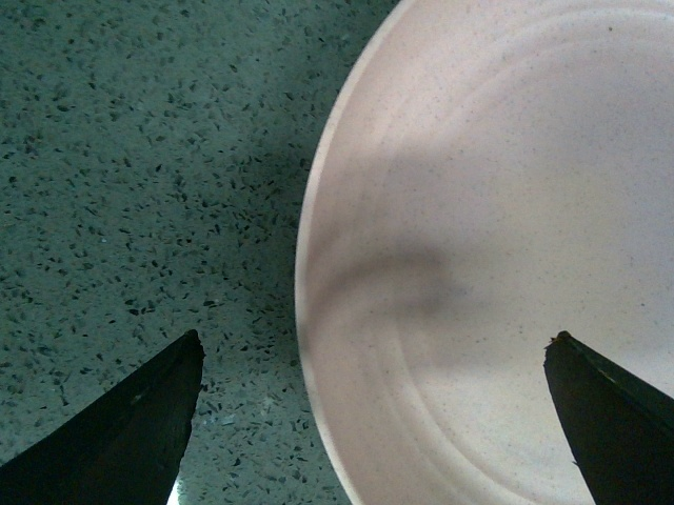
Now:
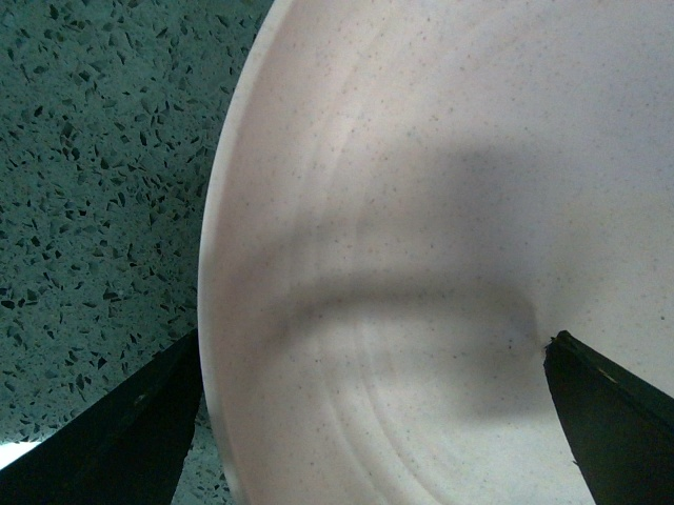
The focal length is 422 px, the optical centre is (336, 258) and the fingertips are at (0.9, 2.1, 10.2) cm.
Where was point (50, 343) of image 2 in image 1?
[163, 341]
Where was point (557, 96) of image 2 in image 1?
[541, 136]
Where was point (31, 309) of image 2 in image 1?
[150, 315]
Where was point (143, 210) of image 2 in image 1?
[233, 237]
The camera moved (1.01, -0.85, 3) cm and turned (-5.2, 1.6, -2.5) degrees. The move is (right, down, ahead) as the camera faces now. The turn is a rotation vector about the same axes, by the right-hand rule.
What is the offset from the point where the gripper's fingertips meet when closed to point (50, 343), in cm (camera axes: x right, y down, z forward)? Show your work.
Match in image 1: (163, 341)
Lens distortion: small
Corrected for the turn = (163, 341) rotated by (5.2, -1.6, 2.5) degrees = (149, 295)
Disparity in x = 149 - 50 = 99 px
Pixels from centre = 149 - 336 = -187 px
Depth = (focal length * move right - pixels from centre * move ahead) / disparity = (422 * 1.01 - (-187) * 3) / 99 = (426.22 - (-561)) / 99 = 987.22 / 99 = 10.0 cm
Right of the camera = (x - centre x) * depth / focal length = (50 - 336) * 10.0 / 422 = -6.8 cm
Down from the camera = (y - centre y) * depth / focal length = (343 - 258) * 10.0 / 422 = 2.0 cm
From the fingertips = (right, down, depth) - fingertips = (-6.8, 2.0, 10.0) - (0.9, 2.1, 10.2) = (-7.7, -0.1, -0.2) cm
Between the fingers? no
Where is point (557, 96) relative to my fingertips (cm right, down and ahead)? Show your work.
Match in image 1: (541, 136)
Lens distortion: small
Corrected for the turn = (541, 136) rotated by (5.2, -1.6, 2.5) degrees = (539, 104)
Disparity in x = 539 - 557 = -18 px
Pixels from centre = 539 - 336 = 203 px
Depth = (focal length * move right - pixels from centre * move ahead) / disparity = (422 * 1.01 - 203 * 3) / (-18) = (426.22 - 609) / (-18) = -182.78 / (-18) = 10.2 cm
Right of the camera = (x - centre x) * depth / focal length = (557 - 336) * 10.2 / 422 = 5.3 cm
Down from the camera = (y - centre y) * depth / focal length = (96 - 258) * 10.2 / 422 = -3.9 cm
From the fingertips = (right, down, depth) - fingertips = (5.3, -3.9, 10.2) - (0.9, 2.1, 10.2) = (4.4, -6.0, 0.0) cm
Between the fingers? no
